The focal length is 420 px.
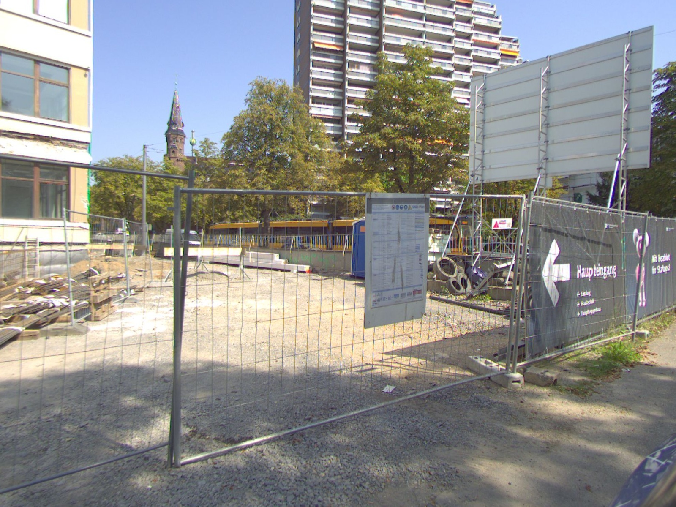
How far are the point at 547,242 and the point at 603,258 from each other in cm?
142

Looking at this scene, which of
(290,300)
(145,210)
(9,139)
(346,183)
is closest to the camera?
(290,300)

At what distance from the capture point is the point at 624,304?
649 centimetres

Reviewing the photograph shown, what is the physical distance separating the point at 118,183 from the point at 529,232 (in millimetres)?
53805

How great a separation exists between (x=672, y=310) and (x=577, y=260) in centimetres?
509

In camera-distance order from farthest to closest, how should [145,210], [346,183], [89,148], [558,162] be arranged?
[346,183], [145,210], [89,148], [558,162]

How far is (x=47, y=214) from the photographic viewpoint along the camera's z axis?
1802cm

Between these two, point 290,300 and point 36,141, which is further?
point 36,141

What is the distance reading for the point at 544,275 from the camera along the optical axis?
16.8ft

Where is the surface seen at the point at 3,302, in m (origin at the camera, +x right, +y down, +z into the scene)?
(-7.28, 1.03, 8.87)

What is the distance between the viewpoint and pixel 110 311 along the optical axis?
8.38 m

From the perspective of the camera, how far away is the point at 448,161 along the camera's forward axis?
20343 mm

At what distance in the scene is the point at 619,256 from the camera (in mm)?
6544

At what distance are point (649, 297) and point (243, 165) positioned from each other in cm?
2550

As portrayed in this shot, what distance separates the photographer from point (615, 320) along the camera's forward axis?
21.5 ft

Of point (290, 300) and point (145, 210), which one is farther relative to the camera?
point (145, 210)

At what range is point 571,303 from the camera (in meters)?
5.53

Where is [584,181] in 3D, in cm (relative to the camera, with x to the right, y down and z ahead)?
(2519, -709, 4373)

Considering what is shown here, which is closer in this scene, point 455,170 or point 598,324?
point 598,324

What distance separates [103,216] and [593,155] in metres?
63.6

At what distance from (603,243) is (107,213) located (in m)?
63.8

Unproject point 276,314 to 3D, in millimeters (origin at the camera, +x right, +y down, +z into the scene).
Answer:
(-1267, 1198, 8604)

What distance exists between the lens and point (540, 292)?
16.2 feet
